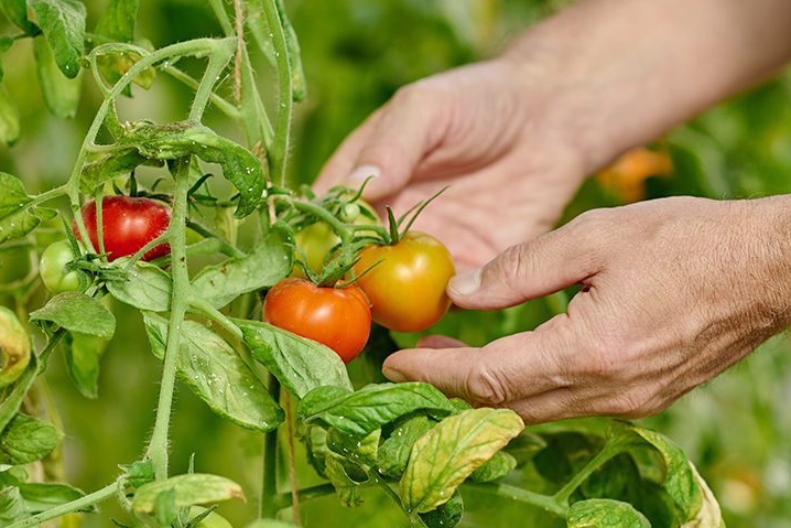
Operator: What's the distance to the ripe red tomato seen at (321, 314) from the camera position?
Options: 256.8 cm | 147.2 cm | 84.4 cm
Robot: 84.4 cm
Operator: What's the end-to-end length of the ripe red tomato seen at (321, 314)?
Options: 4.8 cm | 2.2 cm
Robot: 4.8 cm
